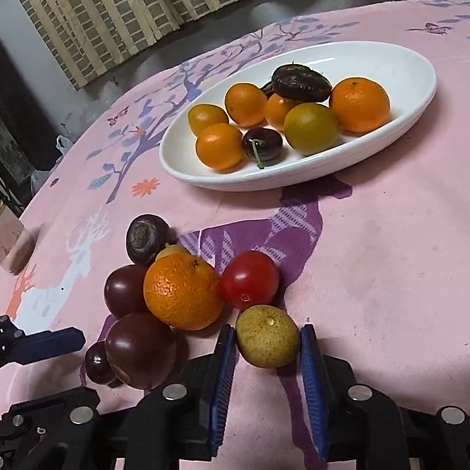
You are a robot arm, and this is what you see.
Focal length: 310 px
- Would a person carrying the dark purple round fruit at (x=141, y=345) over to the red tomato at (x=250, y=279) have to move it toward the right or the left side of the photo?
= right
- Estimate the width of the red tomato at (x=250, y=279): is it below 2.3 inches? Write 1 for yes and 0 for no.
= 1
